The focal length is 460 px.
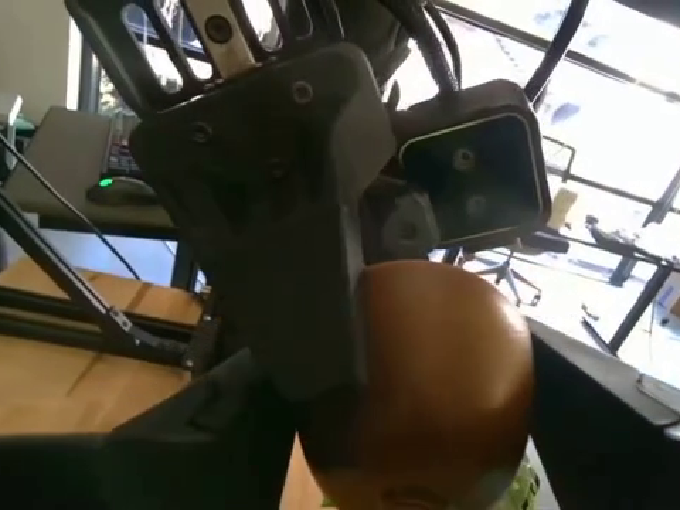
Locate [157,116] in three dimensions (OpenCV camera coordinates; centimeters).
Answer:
(-4.0, -3.1, 10.4)

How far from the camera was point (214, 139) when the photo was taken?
10.6cm

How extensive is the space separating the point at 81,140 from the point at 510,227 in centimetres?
113.4

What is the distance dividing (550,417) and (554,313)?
11.278ft

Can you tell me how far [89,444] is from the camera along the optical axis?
36 millimetres

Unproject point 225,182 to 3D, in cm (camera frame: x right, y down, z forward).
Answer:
(-2.6, -1.7, 10.8)

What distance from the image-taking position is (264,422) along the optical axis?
7.4 cm

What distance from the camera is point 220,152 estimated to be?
10.7 centimetres

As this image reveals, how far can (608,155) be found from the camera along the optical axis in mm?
3461

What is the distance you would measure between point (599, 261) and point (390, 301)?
405.9 cm

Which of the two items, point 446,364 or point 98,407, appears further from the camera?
point 98,407

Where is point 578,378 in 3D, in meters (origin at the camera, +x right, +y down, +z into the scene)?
(0.039, 0.020, 0.072)

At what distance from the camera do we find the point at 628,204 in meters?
3.56

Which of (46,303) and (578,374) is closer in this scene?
(578,374)

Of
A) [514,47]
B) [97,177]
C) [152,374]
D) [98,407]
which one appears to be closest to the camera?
[98,407]

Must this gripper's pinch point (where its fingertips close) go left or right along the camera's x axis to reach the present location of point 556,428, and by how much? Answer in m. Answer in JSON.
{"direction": "right", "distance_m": 0.021}

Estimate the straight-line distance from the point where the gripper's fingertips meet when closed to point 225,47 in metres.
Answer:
0.08

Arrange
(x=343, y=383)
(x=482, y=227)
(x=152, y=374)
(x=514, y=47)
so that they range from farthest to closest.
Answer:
(x=514, y=47)
(x=152, y=374)
(x=482, y=227)
(x=343, y=383)

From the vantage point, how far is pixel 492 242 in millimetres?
170

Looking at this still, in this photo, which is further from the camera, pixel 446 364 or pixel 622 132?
pixel 622 132

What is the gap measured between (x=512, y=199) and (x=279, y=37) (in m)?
0.09

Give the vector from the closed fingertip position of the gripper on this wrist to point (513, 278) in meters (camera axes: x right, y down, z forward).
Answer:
(1.298, 0.158, 3.262)

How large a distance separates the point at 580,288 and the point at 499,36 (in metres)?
2.04

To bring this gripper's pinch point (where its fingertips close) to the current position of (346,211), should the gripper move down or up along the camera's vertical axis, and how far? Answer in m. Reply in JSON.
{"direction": "up", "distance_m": 0.027}

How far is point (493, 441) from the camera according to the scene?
0.08 metres

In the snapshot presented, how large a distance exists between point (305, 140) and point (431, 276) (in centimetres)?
4.5

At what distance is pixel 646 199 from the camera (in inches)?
140.23
